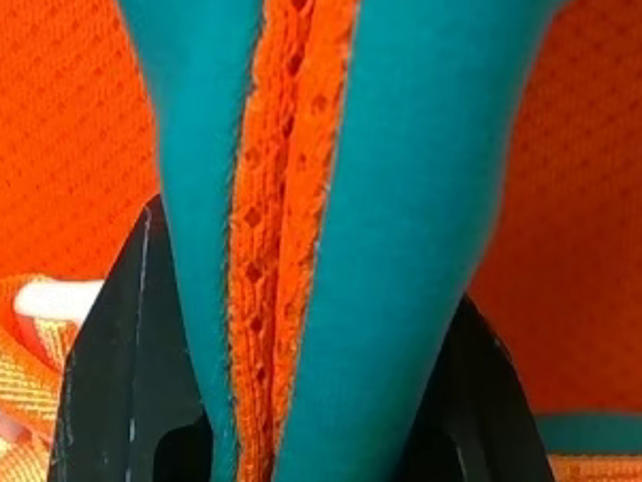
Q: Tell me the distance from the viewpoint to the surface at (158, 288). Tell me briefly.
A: Looks like 8.8 cm.
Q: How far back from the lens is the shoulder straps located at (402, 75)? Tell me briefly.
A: I'd say 6.0 cm.
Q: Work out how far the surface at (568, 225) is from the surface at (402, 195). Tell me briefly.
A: I get 6.1 cm.
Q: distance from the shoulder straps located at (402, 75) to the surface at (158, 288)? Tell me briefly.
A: The distance is about 4.0 cm.
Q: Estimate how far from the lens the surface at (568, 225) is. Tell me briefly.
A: 11.9 cm from the camera.
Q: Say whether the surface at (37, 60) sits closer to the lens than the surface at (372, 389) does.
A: No
